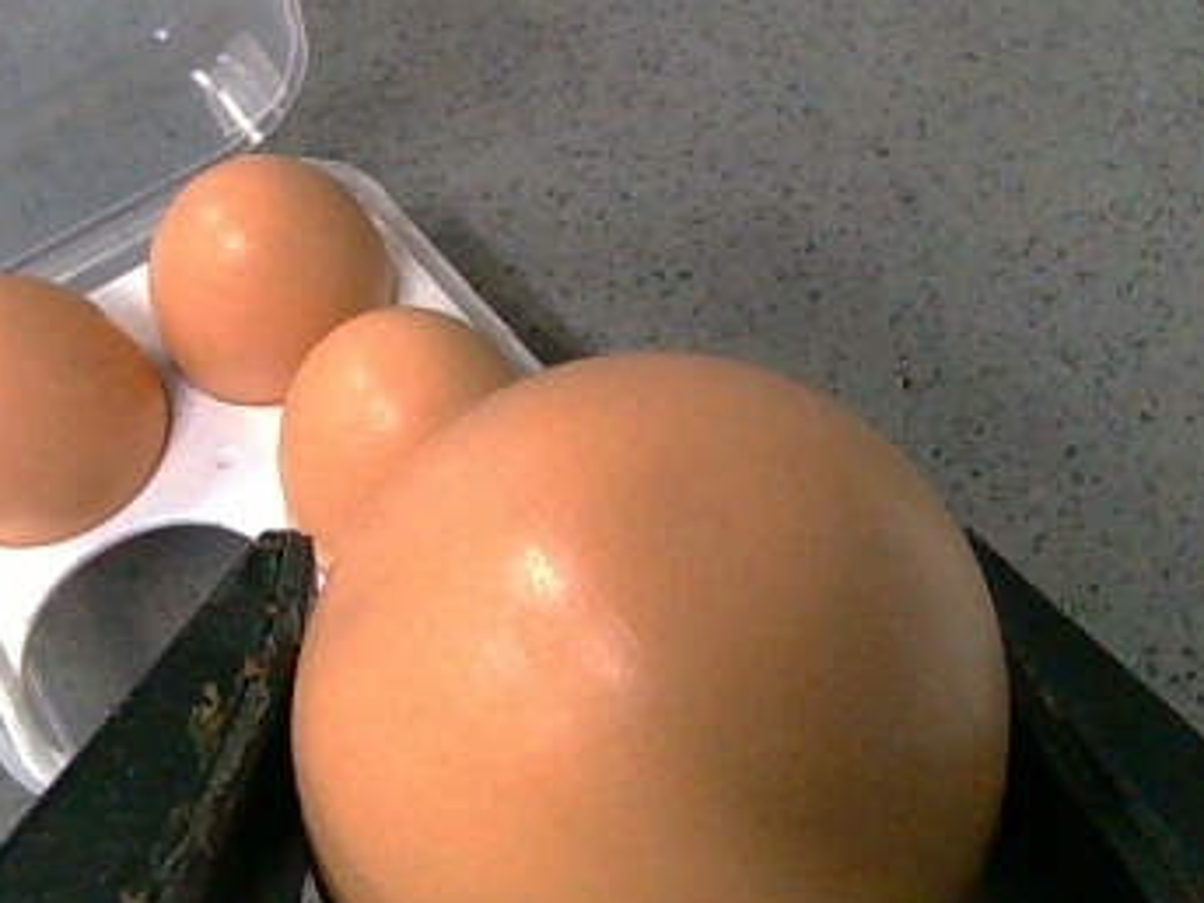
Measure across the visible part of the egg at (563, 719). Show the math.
Physical size ~ 4.0 cm
Edges: (295, 719), (1006, 719)
Size in pixels = 1006 - 295 = 711 px
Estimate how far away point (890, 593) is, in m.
0.07
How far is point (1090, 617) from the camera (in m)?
0.23
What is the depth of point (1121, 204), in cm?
28.9
